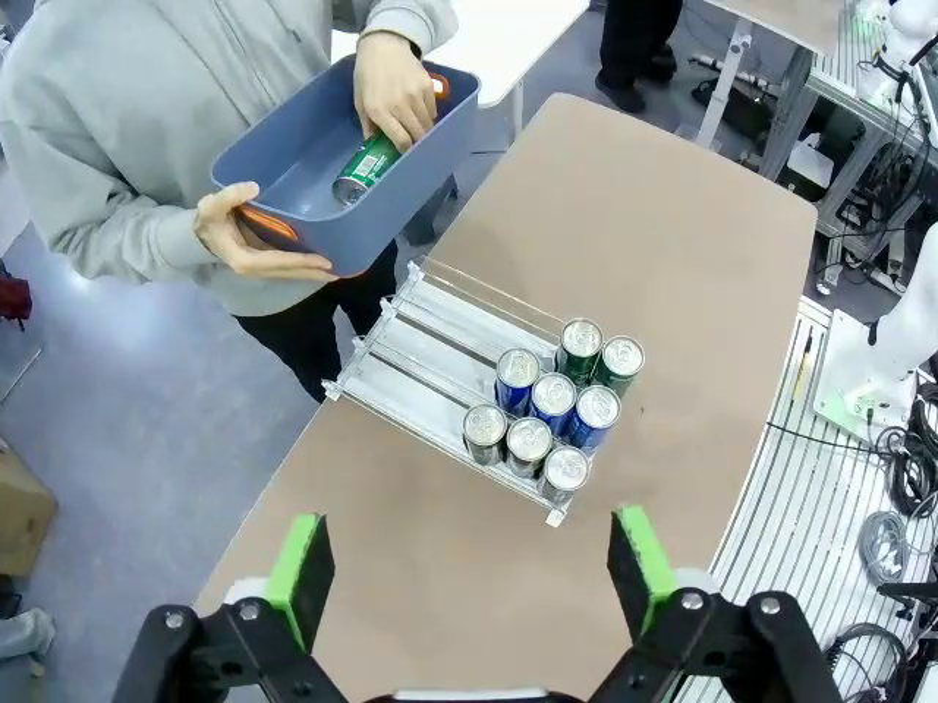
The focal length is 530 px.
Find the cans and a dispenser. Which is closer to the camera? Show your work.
Cans: at (553, 400), depth ≈ 59.2 cm
Dispenser: at (427, 334), depth ≈ 78.8 cm
Comparison: 59.2 < 78.8
Closer: cans
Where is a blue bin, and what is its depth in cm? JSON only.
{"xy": [301, 147], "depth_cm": 59.5}
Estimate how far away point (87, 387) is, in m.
1.76
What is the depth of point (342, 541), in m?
0.67
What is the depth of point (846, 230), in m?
1.70
